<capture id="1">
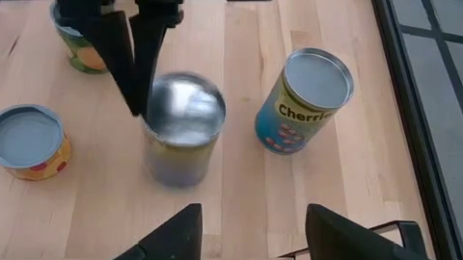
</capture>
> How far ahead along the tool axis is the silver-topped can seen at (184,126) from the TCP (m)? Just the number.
0.133
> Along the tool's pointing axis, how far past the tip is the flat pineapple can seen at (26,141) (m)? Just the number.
0.173
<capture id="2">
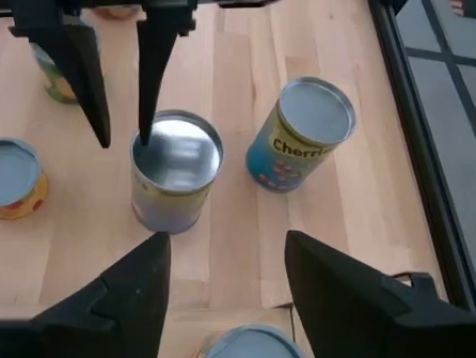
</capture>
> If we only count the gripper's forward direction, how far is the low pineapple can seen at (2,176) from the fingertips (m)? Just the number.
0.178
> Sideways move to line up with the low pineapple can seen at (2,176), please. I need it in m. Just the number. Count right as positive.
-0.176
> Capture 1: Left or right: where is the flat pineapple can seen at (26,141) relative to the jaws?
left
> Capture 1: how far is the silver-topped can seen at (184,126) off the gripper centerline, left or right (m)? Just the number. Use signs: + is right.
-0.041
